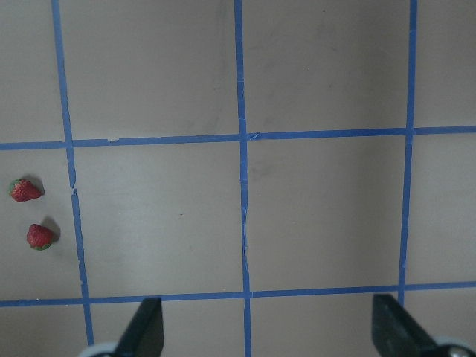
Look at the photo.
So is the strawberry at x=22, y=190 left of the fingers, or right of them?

Left.

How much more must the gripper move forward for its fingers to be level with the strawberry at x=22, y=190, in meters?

0.309m.

